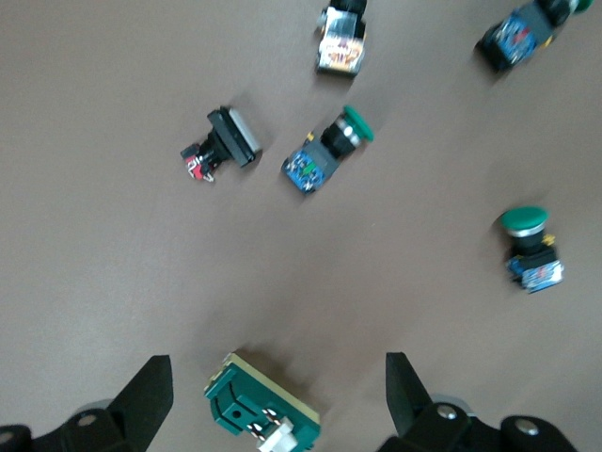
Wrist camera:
Please state the horizontal and vertical adjustment that aligns the gripper's axis with the switch at 262,411. A rough figure will do. Say it as you would aloud. three centimetres left, fourteen centimetres down
How far must you still advance to be level with the switch at 262,411? A rough figure will do. Say it as you would aloud. seventeen centimetres
